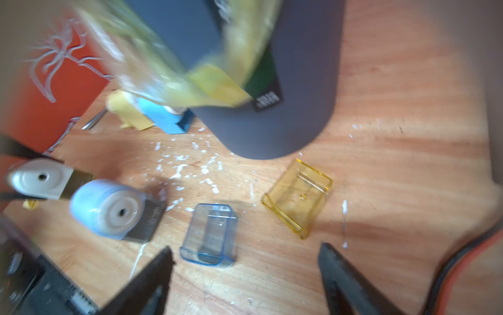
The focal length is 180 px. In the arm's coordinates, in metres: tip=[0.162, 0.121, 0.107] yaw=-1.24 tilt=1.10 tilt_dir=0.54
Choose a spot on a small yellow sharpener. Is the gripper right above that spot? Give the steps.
Small yellow sharpener: pixel (296, 198)
Spot straight below the gripper: (285, 266)
Error right in the picture ≈ 0.020 m
Error up in the picture ≈ 0.063 m
Picture right, in the arm's axes = (cos(yaw), sin(yaw)) = (cos(-1.24), sin(-1.24)) = (0.325, -0.946)
Picture up, in the arm's axes = (-sin(yaw), cos(yaw)) = (0.946, 0.325)
Move = error right * picture right + error up * picture up = 0.020 * (0.325, -0.946) + 0.063 * (0.946, 0.325) = (0.066, 0.002) m
Goal = tip + move = (0.162, 0.121) + (0.066, 0.002) = (0.228, 0.123) m
Distance to move = sqrt(0.066^2 + 0.002^2) = 0.066 m
Lined up (within 0.02 m)? 0.066 >= 0.02, so no
